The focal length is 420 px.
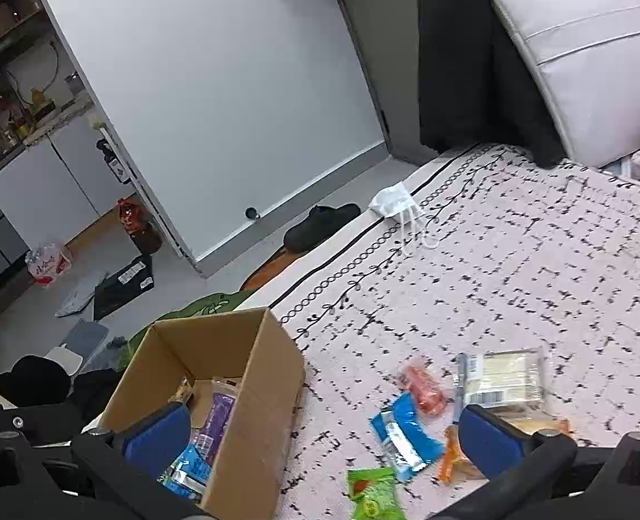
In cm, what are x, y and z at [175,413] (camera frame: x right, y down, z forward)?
(-4.2, 4.3, 11.0)

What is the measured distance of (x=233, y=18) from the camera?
1.209 metres

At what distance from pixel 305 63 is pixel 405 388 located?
1.348 meters

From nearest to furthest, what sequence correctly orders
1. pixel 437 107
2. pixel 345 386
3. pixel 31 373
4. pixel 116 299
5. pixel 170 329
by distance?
pixel 345 386
pixel 170 329
pixel 437 107
pixel 31 373
pixel 116 299

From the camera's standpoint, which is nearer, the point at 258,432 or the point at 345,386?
the point at 258,432

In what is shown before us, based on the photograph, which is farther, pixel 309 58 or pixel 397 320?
pixel 309 58

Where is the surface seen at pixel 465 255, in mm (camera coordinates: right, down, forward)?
(163, -7, 453)

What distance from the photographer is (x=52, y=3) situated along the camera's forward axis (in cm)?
88.1

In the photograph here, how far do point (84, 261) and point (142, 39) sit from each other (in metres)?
1.409

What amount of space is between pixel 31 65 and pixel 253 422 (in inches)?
116.87

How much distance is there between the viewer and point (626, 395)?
0.257 m

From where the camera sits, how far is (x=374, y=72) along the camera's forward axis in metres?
1.503

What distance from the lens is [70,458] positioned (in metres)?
0.072

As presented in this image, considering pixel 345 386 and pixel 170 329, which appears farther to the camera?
pixel 170 329

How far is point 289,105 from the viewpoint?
4.720 feet

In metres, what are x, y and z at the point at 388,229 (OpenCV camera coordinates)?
(0.090, -0.040, 0.541)

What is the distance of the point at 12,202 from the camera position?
1.962 meters

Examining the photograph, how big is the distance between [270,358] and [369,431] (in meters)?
0.108

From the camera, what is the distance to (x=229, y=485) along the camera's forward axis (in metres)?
0.255

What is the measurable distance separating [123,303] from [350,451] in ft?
4.851

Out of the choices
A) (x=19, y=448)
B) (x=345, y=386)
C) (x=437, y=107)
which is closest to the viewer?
(x=19, y=448)

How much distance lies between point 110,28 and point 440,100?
1040 mm

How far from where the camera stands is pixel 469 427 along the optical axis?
0.108m
